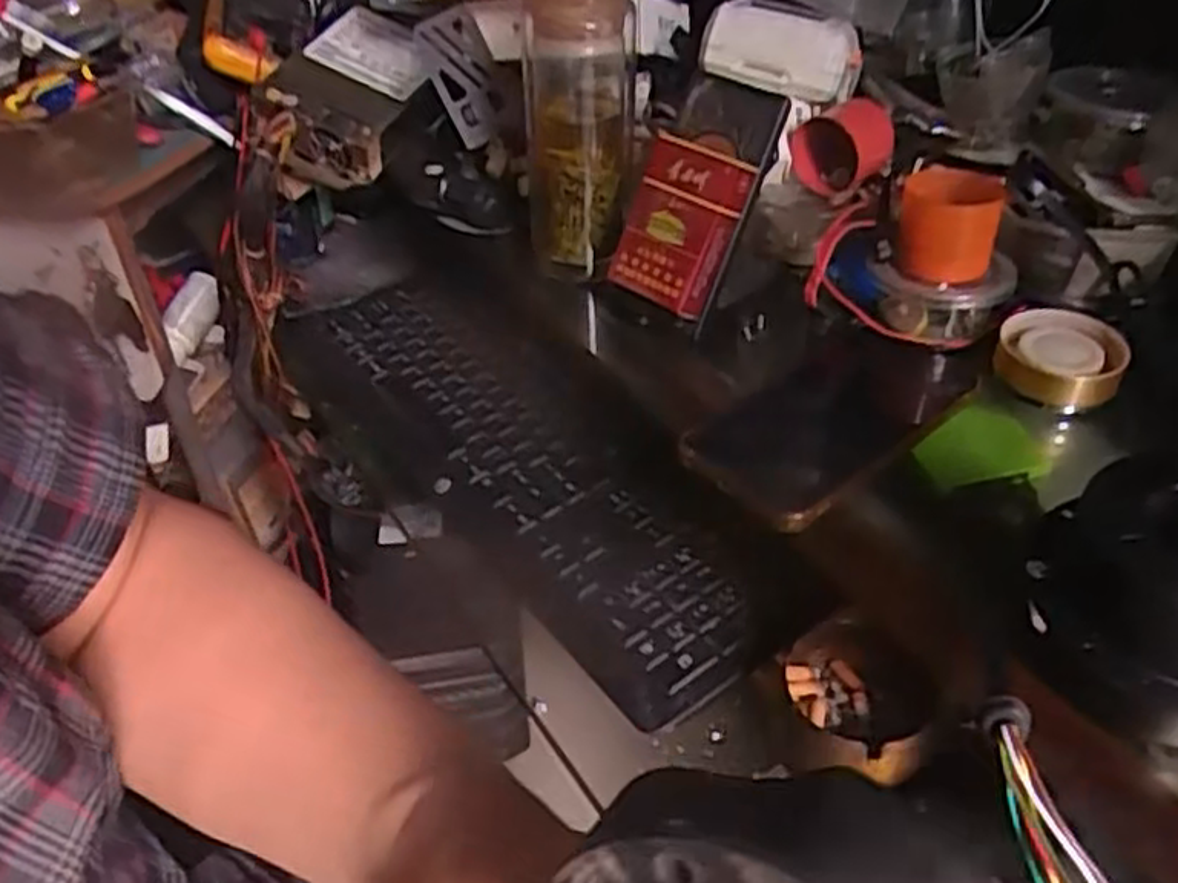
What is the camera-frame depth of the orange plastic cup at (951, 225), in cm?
54.5
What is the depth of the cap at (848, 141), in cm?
56.7
